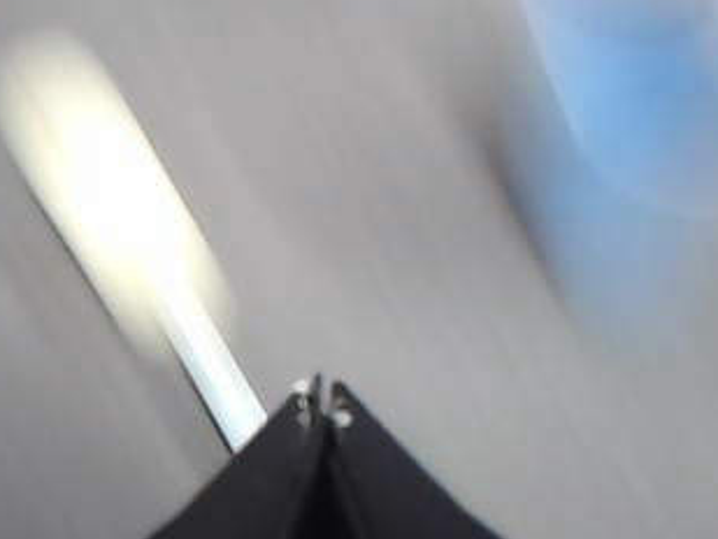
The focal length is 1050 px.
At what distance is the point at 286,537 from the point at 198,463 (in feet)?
1.102

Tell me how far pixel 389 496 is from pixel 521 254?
0.405 m

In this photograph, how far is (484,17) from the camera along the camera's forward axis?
59.8 cm

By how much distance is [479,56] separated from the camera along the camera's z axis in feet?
1.903

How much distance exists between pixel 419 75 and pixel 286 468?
480 mm

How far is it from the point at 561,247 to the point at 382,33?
181 mm

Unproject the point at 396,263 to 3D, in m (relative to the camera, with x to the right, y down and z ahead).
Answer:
(0.017, -0.003, 0.491)

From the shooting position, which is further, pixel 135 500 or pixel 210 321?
pixel 210 321

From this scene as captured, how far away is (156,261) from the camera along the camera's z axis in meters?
0.480

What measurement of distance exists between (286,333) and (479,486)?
0.105m

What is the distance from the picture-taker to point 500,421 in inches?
17.54

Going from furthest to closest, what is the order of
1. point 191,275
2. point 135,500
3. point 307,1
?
point 307,1, point 191,275, point 135,500

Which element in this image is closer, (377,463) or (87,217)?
(377,463)

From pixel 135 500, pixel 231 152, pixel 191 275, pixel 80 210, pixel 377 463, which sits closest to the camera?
pixel 377 463

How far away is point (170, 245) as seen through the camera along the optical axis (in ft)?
1.606

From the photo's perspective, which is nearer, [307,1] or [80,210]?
[80,210]

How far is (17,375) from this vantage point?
0.444 meters

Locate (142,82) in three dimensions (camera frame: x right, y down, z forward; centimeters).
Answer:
(-11.6, -10.0, 55.6)

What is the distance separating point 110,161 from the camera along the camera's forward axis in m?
0.452

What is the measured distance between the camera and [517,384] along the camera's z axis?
45.6 centimetres

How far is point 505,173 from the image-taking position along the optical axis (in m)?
0.529

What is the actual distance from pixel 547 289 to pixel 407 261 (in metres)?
0.065

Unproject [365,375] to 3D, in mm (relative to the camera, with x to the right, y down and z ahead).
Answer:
(3, 45, 455)
